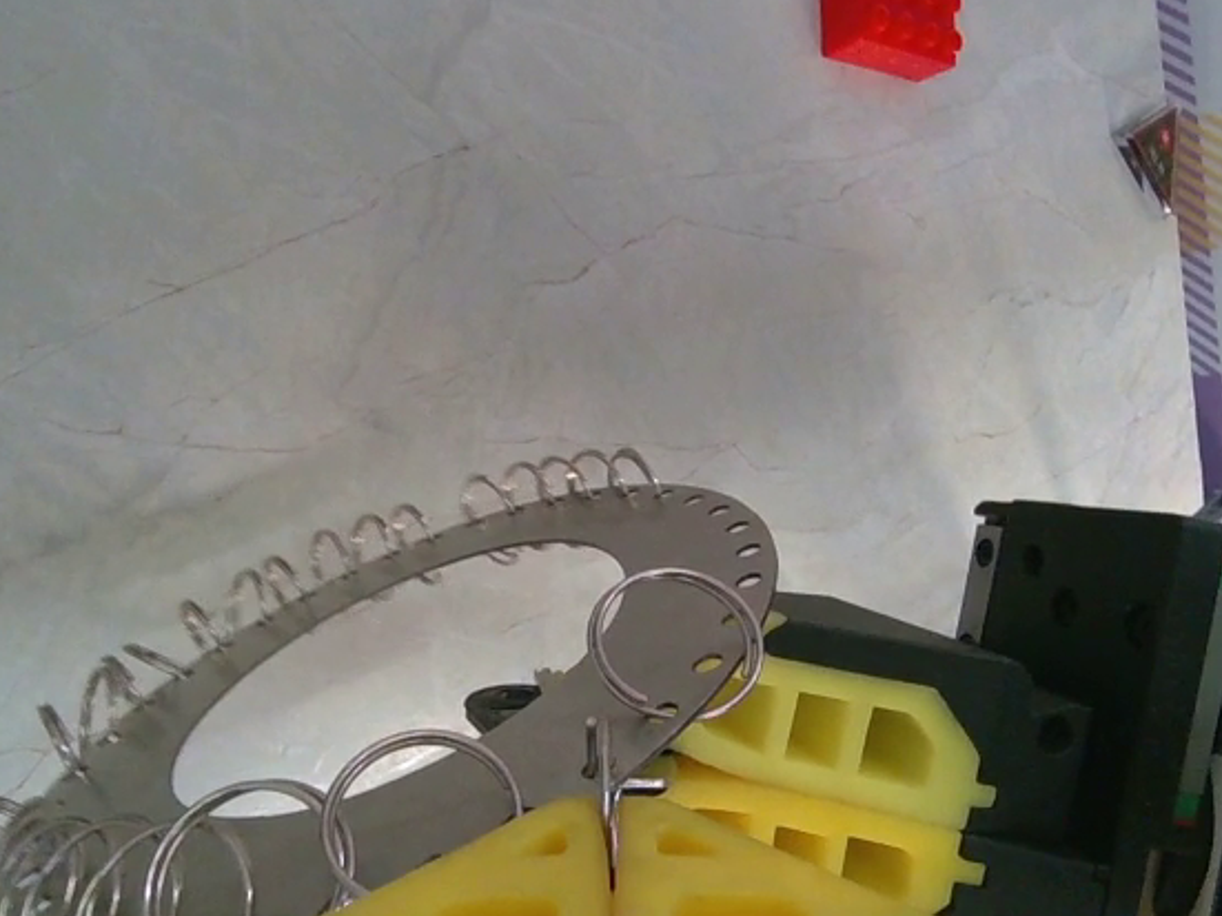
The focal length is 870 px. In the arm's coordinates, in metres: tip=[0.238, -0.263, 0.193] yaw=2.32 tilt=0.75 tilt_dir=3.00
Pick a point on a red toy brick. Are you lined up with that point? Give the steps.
Red toy brick: pixel (892, 23)
Spot straight below the gripper: (233, 649)
Offset right in the image ~ 0.240 m
Offset up in the image ~ 0.229 m
Image right, in the arm's axes = (cos(yaw), sin(yaw)) = (cos(2.32), sin(2.32)) = (-0.681, 0.732)
Image up, in the arm's axes = (-sin(yaw), cos(yaw)) = (-0.732, -0.681)
Move = offset right * image right + offset up * image up = 0.240 * (-0.681, 0.732) + 0.229 * (-0.732, -0.681) = (-0.331, 0.020) m
New position = tip + move = (0.238, -0.263) + (-0.331, 0.020) = (-0.093, -0.243) m
Length of the move = sqrt((-0.331)**2 + 0.020**2) = 0.332 m
Lined up (within 0.02 m)? 0.332 >= 0.02, so no
